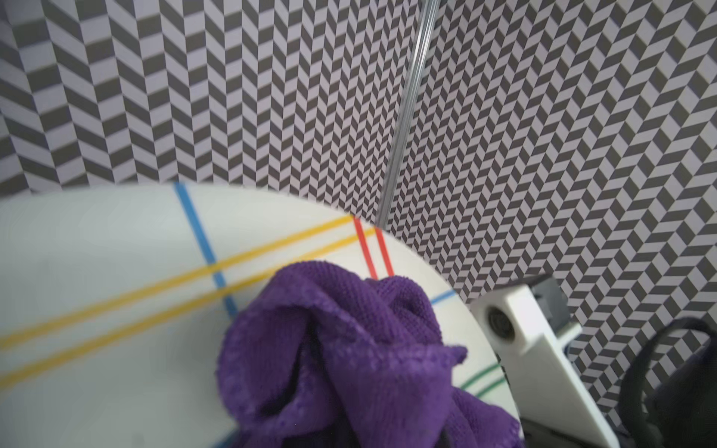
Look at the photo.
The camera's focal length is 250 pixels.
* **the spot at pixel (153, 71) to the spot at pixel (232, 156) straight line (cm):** 14.7
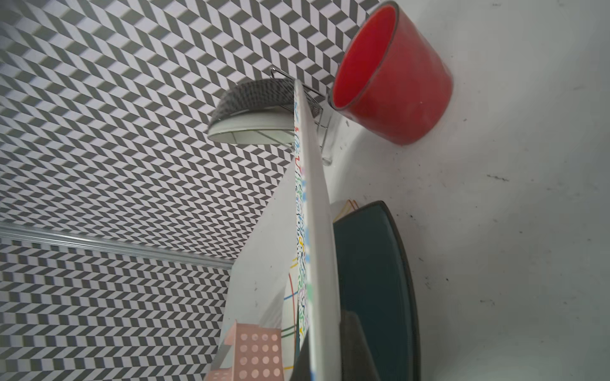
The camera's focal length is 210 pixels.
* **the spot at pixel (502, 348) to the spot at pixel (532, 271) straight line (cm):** 4.6
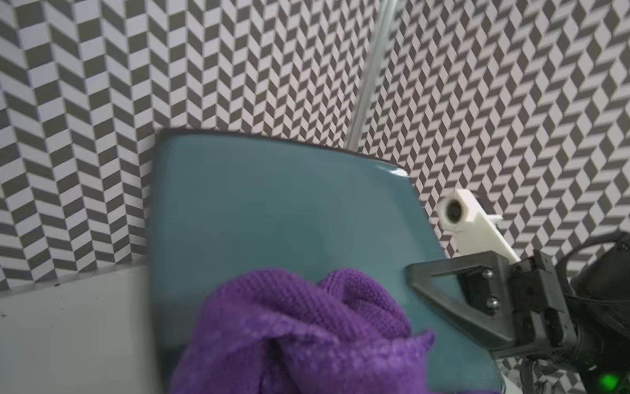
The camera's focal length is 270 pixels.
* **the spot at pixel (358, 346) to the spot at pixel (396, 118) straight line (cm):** 72.4
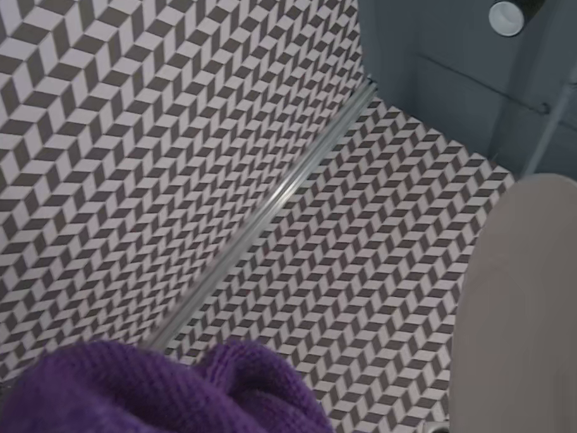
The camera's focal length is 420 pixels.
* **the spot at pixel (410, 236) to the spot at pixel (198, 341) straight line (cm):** 47.1
